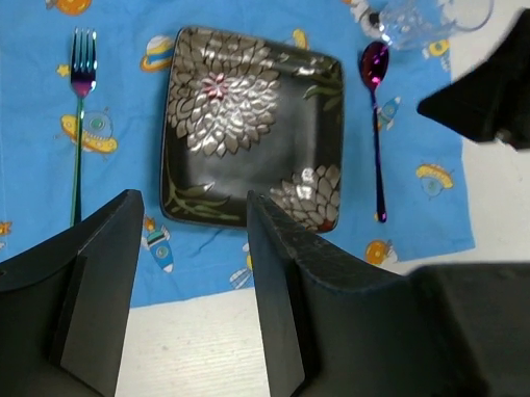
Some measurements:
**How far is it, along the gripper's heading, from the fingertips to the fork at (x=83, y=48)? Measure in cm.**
24.0

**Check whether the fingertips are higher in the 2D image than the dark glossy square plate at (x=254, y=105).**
no

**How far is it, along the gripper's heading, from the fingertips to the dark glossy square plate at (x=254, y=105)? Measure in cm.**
22.8

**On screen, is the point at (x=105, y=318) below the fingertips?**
yes

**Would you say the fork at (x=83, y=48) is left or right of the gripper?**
left

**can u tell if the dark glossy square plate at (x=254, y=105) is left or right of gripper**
right

